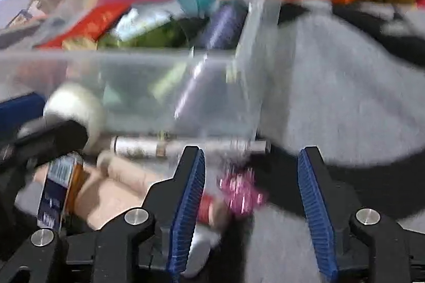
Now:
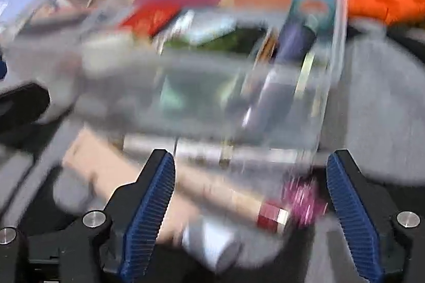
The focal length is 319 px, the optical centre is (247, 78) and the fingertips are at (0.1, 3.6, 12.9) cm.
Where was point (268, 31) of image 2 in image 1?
[211, 18]
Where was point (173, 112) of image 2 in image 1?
[116, 110]
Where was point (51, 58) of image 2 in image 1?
[10, 68]
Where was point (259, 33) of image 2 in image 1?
[202, 22]
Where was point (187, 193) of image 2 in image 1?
[128, 188]
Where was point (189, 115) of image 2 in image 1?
[131, 111]
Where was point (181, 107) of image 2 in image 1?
[121, 104]
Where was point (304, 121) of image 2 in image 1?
[240, 108]
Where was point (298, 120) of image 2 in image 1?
[233, 107]
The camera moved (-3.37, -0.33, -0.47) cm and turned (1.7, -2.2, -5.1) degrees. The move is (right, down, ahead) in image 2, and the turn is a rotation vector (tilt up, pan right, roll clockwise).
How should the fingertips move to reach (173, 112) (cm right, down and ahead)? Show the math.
Same point in image 1: (116, 110)
Lens distortion: too large to triangulate
Depth ≈ 19.5 cm
Right of the camera = (x − centre x) × depth ÷ focal length = (173 − 247) × 19.5 ÷ 319 = -4.5 cm
Down from the camera = (y − centre y) × depth ÷ focal length = (112 − 78) × 19.5 ÷ 319 = 2.1 cm
Offset = (right, down, depth) − fingertips = (-4.5, 2.1, 19.5) − (0.1, 3.6, 12.9) = (-4.6, -1.5, 6.6) cm
Would the fingertips close on that exact spot? no
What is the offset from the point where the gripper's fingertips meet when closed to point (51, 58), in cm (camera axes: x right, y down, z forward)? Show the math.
Same point in image 1: (10, 68)
Lens distortion: too large to triangulate
Depth ≈ 19.2 cm
Right of the camera ≈ -13.7 cm
Down from the camera ≈ -1.4 cm
Offset = (right, down, depth) − fingertips = (-13.7, -1.4, 19.2) − (0.1, 3.6, 12.9) = (-13.8, -5.0, 6.3) cm
Would the fingertips close on that exact spot? no
